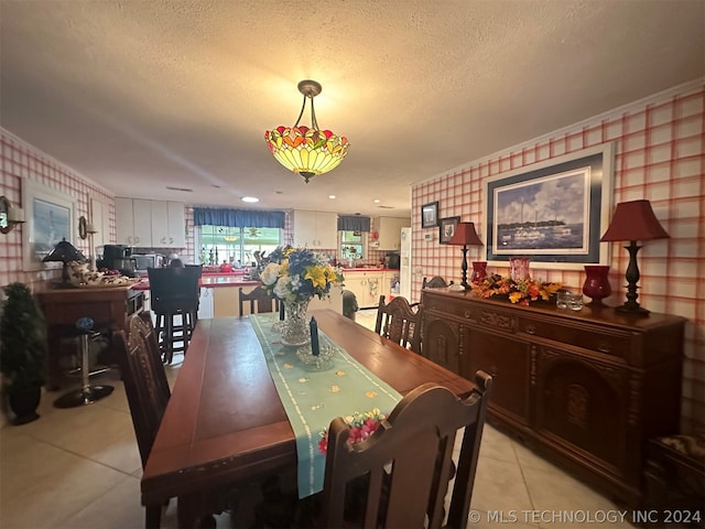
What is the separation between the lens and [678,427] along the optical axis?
1.65 meters

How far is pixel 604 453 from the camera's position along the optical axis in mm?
1563

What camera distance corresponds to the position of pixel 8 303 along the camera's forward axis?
209 cm

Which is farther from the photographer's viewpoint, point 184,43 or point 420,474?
point 184,43

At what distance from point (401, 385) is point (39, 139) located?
3372mm

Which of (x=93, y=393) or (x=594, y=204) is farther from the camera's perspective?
(x=93, y=393)

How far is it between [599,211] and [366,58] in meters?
1.86

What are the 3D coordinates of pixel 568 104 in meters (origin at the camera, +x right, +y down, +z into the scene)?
(1.35, -1.00, 1.81)

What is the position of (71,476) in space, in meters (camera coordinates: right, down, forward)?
(-1.60, 1.20, 1.64)

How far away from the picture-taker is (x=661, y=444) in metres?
1.40

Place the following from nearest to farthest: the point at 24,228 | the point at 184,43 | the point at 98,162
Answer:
the point at 184,43 → the point at 24,228 → the point at 98,162

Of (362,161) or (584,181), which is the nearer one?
(584,181)

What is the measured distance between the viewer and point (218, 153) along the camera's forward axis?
2.72m

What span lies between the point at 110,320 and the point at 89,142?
5.15ft

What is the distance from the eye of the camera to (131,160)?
2918 millimetres

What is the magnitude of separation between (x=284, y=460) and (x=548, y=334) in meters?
1.71

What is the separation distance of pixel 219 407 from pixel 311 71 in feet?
5.15

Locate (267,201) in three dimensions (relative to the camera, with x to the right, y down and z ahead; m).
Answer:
(-1.56, -1.15, 5.27)

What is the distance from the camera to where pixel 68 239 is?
3105 mm

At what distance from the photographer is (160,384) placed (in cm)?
144

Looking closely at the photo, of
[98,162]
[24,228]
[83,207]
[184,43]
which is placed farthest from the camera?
[83,207]

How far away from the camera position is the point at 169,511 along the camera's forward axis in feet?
4.79

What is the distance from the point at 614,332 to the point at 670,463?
627 millimetres
